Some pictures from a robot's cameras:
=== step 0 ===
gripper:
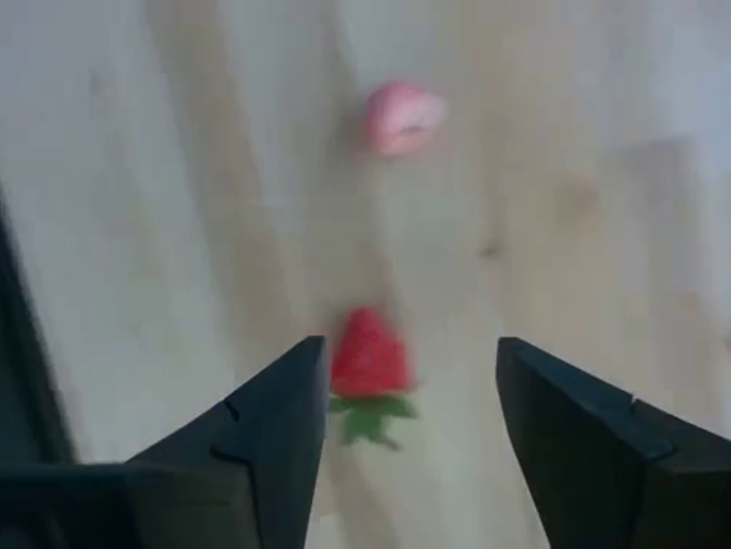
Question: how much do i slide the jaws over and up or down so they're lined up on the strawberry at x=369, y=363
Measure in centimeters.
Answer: 1.4 cm to the left, then 5.0 cm down

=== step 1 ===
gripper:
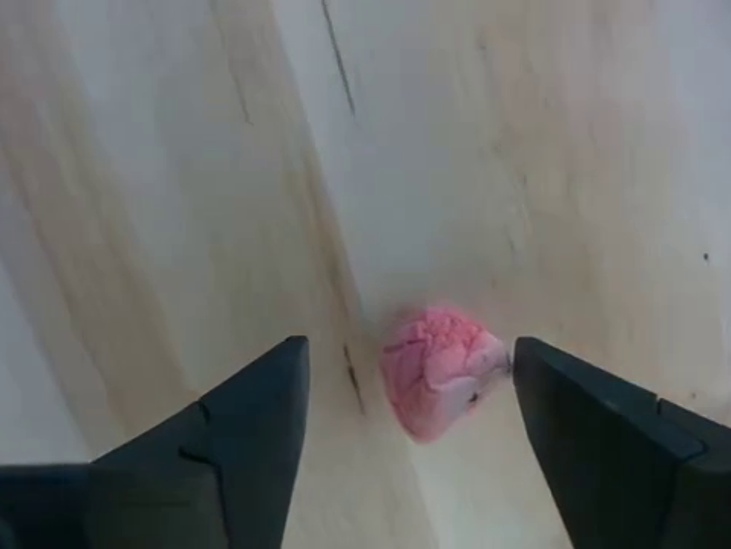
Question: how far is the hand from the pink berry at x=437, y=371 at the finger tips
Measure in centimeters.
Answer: about 0.4 cm

